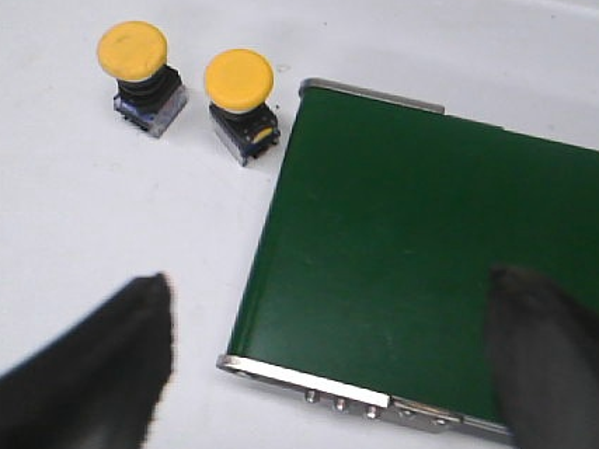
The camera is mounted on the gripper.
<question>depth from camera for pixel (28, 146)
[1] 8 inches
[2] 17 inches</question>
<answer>2</answer>
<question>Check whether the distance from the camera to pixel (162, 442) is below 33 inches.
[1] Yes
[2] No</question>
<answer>1</answer>
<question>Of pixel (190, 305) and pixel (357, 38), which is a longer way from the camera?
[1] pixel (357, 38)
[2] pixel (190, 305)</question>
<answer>1</answer>
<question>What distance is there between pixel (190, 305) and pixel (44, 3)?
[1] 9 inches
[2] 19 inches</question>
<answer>1</answer>
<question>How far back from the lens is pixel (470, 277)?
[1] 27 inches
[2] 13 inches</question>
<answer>2</answer>
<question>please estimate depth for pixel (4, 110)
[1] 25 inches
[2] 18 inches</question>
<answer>2</answer>
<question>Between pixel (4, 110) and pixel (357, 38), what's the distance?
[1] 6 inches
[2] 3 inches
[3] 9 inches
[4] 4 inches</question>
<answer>3</answer>
